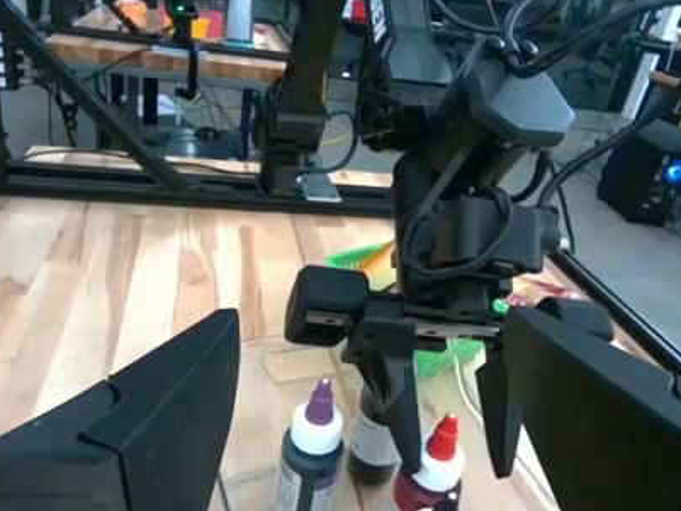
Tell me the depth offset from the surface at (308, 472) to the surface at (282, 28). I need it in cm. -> 189.1
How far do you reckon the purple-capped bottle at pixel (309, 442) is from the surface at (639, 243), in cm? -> 331.2
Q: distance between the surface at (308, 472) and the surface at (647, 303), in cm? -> 264.7
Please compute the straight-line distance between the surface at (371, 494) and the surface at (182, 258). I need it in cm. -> 34.0
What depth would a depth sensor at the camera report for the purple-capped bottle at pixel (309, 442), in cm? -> 29.4
